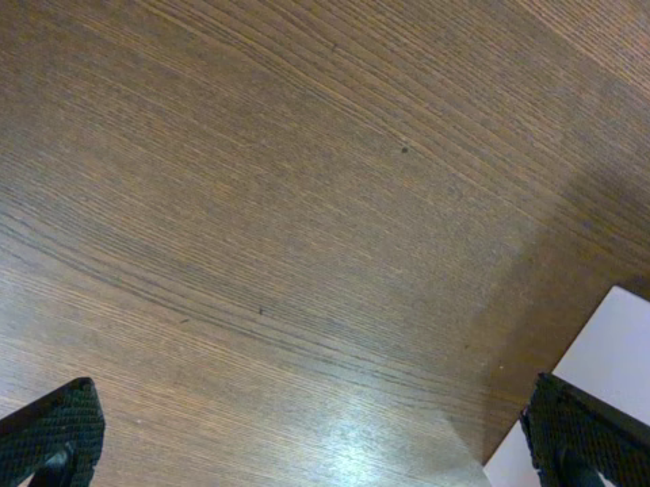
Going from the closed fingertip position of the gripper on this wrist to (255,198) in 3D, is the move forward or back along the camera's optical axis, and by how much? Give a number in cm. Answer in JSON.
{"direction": "forward", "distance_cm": 17.9}

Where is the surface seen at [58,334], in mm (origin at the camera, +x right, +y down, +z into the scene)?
(-173, 59, 281)

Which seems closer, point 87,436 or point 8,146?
point 87,436

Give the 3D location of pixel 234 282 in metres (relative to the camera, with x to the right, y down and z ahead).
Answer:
(-0.059, 0.025, 0.289)

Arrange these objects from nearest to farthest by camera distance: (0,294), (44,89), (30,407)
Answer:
(30,407), (44,89), (0,294)

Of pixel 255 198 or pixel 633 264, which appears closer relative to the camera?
pixel 255 198

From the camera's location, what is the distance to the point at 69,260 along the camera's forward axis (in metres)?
0.27

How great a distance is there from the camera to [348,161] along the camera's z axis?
277 millimetres

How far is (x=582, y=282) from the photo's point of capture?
0.33 meters

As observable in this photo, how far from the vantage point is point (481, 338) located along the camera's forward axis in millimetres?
334

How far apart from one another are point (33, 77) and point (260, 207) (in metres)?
0.14

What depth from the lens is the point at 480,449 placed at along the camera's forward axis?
1.213ft

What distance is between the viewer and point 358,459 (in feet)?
1.16

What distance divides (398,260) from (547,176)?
117 millimetres

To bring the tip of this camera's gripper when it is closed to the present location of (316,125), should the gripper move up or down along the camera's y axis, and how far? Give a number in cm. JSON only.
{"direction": "up", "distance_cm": 10.6}

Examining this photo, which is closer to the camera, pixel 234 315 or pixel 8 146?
pixel 8 146

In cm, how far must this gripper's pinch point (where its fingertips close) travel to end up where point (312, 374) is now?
23.4

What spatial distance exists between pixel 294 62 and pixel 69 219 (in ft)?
0.54

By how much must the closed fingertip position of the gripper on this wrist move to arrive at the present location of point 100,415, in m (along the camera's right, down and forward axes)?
(-0.047, 0.004, 0.000)

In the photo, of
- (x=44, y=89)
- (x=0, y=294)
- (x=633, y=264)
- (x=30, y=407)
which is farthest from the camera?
(x=633, y=264)

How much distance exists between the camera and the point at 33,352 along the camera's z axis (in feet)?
0.93

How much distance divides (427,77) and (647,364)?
0.23 metres

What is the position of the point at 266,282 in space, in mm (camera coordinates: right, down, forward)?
(-39, 26, 293)

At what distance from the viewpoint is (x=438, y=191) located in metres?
0.29

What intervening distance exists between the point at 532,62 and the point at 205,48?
20.0cm

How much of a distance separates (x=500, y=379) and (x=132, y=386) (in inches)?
10.92

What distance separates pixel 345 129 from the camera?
0.887ft
